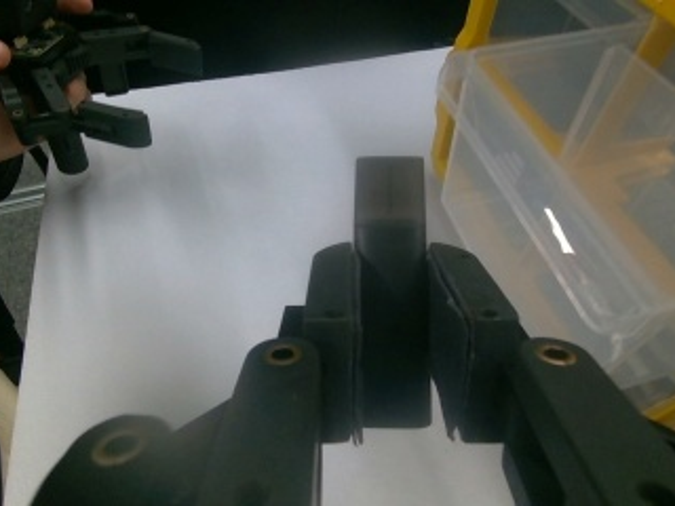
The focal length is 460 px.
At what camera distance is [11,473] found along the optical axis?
0.27m

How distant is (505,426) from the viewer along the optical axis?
0.240 feet

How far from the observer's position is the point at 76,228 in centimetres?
37.3

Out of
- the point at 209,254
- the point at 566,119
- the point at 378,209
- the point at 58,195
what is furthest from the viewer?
the point at 58,195

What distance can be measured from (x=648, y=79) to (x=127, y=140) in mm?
269

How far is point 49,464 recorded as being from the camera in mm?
268

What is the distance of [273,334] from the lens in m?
0.32

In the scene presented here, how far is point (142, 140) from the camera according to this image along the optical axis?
0.919 ft

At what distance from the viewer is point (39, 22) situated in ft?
1.00

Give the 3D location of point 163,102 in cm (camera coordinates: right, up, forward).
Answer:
(-17.9, 15.6, 47.7)

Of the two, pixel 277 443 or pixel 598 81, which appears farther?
pixel 598 81

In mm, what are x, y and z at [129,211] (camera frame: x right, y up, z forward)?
(-172, 34, 385)

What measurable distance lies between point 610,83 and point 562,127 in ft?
0.10

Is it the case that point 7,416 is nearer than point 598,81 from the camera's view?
No

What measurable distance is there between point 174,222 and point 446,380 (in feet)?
1.10

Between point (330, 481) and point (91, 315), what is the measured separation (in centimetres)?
20.1

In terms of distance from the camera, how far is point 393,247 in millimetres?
97

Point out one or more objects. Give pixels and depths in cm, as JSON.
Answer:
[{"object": "dark rectangular block", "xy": [389, 306], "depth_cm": 9.5}]
